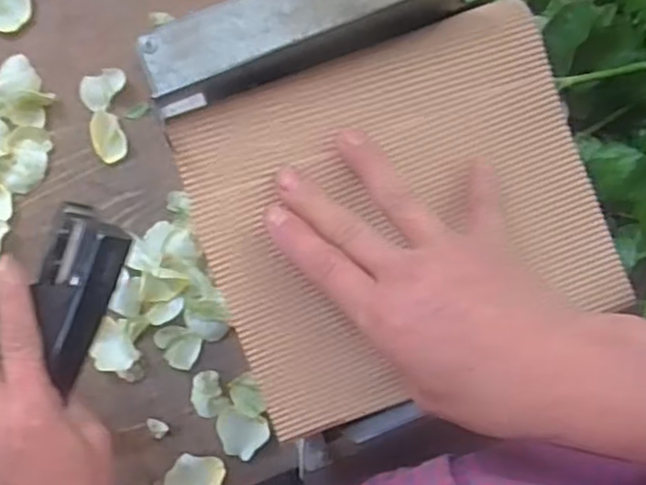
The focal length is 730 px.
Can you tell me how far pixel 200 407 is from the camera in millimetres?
537

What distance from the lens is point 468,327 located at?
31.2cm

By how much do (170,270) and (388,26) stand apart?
236 millimetres

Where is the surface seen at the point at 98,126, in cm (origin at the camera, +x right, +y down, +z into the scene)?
(-16.3, -8.3, 52.3)

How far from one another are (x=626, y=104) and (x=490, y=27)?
10.1 centimetres

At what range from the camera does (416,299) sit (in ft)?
1.062

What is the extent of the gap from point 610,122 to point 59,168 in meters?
0.374

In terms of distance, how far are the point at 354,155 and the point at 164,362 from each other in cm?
24.5

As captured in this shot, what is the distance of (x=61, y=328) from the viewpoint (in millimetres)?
371

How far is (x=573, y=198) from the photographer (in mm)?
410

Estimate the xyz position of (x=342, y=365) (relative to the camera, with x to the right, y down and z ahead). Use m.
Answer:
(0.010, 0.067, 0.391)

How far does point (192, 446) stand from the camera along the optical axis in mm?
542

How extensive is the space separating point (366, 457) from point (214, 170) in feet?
0.861

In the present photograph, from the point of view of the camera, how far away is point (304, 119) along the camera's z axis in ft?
1.309

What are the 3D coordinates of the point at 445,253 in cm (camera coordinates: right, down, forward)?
(5.5, 0.6, 33.7)

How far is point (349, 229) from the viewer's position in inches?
14.23

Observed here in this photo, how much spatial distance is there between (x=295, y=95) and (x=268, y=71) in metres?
0.020

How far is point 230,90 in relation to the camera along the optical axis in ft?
1.288
